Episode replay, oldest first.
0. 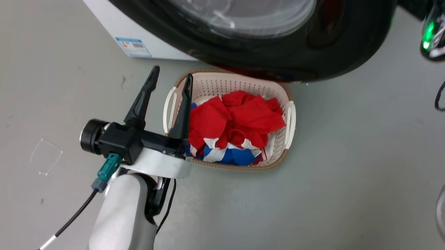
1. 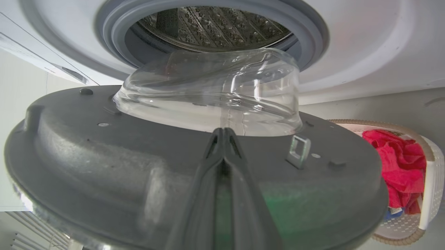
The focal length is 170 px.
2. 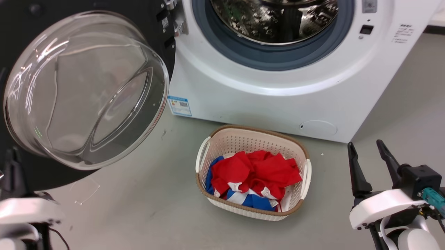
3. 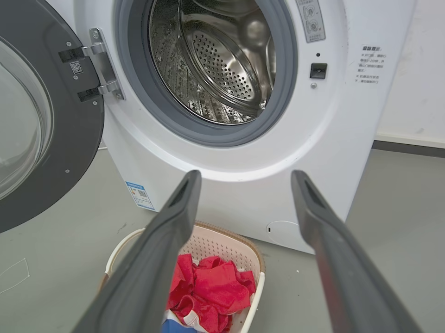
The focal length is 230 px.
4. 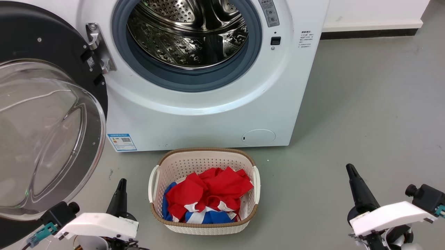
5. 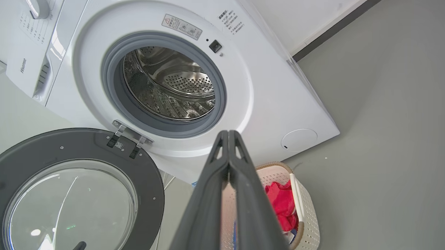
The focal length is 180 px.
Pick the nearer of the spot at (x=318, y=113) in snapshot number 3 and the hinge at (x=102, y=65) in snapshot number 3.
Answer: The spot at (x=318, y=113) in snapshot number 3.
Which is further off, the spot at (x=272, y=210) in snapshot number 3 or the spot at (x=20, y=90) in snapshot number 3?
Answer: The spot at (x=272, y=210) in snapshot number 3.
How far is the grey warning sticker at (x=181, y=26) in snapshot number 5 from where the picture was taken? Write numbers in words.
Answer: Thirty-nine centimetres.
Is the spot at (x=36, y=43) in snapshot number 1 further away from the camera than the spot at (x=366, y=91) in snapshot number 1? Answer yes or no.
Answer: No.
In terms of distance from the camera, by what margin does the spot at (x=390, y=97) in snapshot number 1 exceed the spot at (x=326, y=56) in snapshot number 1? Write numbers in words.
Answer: Sixteen centimetres.
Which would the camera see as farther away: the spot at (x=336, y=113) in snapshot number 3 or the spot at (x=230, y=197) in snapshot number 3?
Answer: The spot at (x=230, y=197) in snapshot number 3.
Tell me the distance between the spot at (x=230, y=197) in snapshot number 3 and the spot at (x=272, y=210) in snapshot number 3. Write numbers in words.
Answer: Eleven centimetres.
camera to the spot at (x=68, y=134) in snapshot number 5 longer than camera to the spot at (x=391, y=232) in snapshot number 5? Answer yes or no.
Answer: Yes.
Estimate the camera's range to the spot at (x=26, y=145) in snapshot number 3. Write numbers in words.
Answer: Forty-three centimetres.
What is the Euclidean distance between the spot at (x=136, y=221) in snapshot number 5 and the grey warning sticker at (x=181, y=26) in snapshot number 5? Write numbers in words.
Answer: Fifty-seven centimetres.
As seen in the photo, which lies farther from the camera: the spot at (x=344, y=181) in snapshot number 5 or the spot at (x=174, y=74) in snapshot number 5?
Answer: The spot at (x=174, y=74) in snapshot number 5.
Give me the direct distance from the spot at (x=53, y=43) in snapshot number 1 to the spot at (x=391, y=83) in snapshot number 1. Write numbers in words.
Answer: Fifty-seven centimetres.
